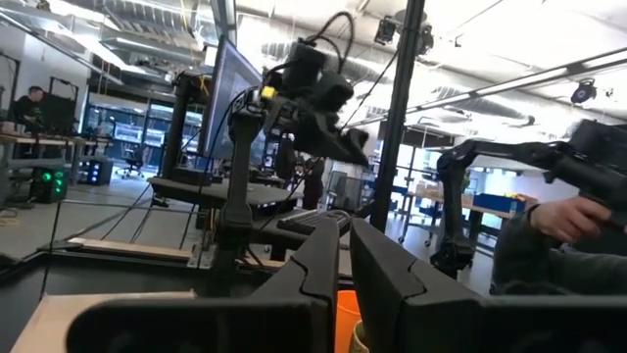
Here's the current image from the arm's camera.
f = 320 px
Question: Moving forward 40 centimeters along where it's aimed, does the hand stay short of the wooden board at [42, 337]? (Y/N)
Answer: N

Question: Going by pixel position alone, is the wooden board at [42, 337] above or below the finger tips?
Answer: below

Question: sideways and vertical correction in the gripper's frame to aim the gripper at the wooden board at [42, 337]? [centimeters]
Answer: left: 32.9 centimeters, down: 24.3 centimeters

